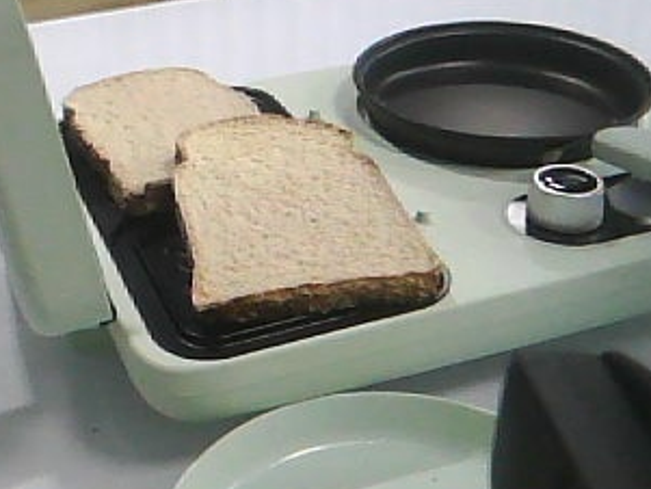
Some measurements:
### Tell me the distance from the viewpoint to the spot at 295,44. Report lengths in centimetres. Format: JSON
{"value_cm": 86.7}

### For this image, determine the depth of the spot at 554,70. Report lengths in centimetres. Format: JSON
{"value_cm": 67.2}

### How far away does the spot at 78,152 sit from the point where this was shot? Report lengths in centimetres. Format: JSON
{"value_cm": 56.4}

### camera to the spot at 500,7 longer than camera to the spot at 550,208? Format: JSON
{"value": true}

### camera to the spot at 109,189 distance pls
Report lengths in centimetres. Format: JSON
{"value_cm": 53.3}

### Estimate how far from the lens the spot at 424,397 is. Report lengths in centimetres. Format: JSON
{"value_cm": 46.3}

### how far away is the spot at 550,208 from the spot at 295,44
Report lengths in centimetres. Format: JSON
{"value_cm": 41.1}

